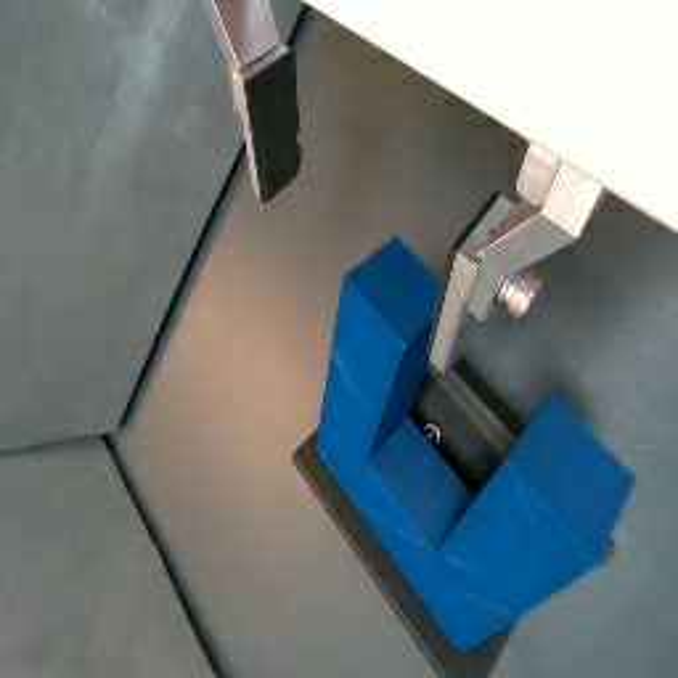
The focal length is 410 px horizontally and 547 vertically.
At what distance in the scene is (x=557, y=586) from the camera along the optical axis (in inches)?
4.86

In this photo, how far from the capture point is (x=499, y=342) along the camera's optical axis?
0.210 metres

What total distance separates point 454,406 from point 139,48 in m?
0.253

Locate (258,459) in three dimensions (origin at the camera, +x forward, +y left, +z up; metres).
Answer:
(0.280, 0.050, -0.062)

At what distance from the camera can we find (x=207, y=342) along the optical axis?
1.002ft

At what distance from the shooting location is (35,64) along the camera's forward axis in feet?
0.846

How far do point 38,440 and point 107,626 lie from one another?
0.130 m

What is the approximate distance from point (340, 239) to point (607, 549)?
176mm

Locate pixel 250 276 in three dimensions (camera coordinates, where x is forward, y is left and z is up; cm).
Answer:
(28.8, 5.7, 3.2)

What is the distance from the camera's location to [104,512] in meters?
0.326

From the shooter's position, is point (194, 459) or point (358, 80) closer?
point (358, 80)

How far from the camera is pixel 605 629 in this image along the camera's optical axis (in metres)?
0.185

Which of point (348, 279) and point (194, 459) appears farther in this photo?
point (194, 459)

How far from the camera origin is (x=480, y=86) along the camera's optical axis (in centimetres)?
6.8

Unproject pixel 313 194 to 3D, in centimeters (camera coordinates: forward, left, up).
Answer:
(26.5, 1.1, 6.9)

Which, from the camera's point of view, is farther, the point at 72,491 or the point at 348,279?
the point at 72,491

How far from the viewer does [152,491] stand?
1.080 ft

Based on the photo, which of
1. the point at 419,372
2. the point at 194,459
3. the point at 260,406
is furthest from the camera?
the point at 194,459

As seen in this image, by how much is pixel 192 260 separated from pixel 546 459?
268 mm

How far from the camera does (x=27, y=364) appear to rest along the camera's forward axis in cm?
31.7

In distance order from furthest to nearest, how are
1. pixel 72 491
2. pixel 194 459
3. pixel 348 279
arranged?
pixel 72 491 > pixel 194 459 > pixel 348 279

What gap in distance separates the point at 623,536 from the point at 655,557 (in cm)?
1.2

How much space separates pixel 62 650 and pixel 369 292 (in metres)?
0.298
